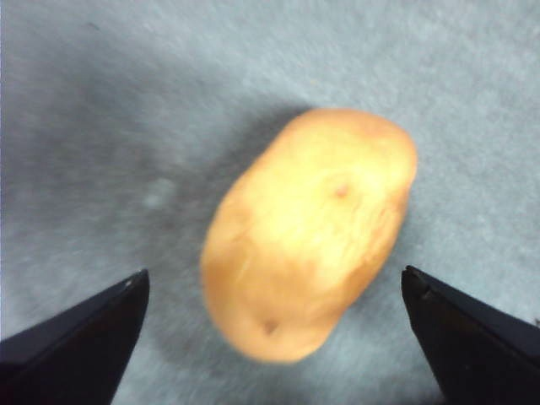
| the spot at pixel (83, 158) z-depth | 18.9 cm |
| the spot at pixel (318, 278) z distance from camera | 12.0 cm |
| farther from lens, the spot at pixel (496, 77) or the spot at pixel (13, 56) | The spot at pixel (13, 56) |
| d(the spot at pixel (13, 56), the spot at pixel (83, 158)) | 7.0 cm |
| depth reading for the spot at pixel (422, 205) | 16.8 cm |
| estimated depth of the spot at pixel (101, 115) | 19.0 cm |
